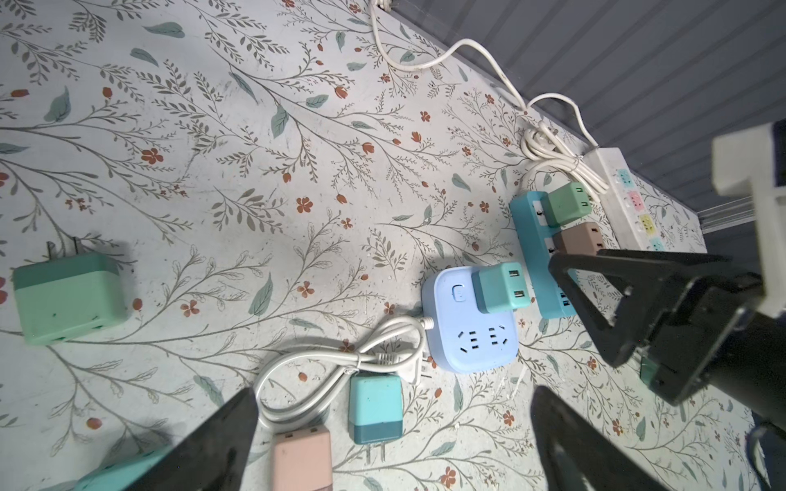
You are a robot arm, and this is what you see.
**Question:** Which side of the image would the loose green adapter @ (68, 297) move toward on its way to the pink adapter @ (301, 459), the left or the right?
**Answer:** right

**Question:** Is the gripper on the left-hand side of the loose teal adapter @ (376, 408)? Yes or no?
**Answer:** no

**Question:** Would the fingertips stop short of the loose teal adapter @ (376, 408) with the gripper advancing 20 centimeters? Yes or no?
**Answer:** no

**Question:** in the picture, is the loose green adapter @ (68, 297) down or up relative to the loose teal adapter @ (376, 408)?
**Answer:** up

